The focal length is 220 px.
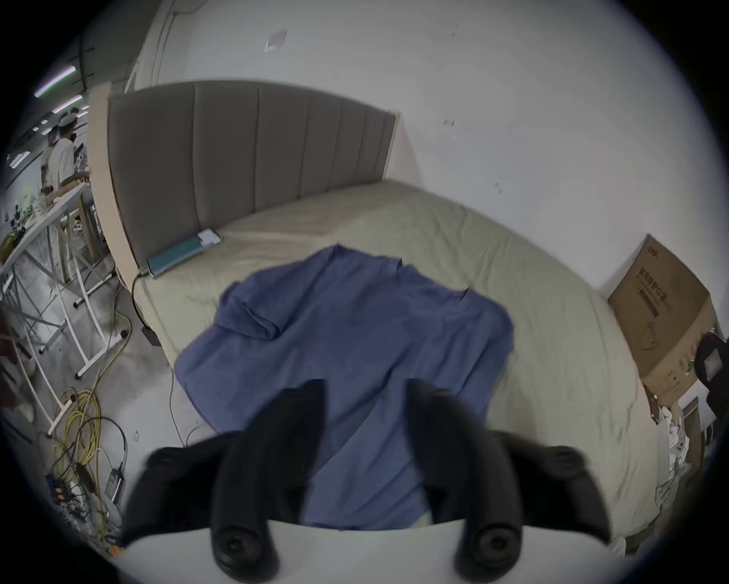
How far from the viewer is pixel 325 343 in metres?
0.26

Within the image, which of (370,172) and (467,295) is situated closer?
(467,295)

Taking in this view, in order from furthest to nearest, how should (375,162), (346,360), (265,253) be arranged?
(375,162) > (265,253) > (346,360)

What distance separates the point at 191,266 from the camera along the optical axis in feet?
0.99

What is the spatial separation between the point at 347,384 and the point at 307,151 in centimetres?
61.1

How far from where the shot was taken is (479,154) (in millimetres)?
798

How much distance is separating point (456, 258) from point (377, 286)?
257mm

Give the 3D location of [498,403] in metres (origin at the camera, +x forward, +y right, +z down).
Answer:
(0.233, 0.182, 0.150)

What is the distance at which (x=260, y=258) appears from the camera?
1.157 ft

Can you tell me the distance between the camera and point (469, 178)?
0.89 meters

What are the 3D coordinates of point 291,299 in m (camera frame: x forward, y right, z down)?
(0.293, -0.103, 0.008)

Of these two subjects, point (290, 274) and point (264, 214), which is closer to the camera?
point (290, 274)

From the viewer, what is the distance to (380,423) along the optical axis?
197mm

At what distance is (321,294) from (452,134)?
1.03 metres

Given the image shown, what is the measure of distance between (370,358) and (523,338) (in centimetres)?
30.3

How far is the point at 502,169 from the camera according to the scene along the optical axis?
2.561 feet

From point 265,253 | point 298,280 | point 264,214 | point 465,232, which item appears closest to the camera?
point 298,280

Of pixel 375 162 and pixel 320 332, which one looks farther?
pixel 375 162

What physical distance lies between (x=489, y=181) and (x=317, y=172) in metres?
0.81

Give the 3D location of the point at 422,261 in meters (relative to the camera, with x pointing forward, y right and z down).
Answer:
(0.453, 0.125, -0.070)

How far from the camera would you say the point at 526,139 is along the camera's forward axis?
2.070 feet

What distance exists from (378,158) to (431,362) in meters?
0.95

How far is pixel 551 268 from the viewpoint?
676 millimetres
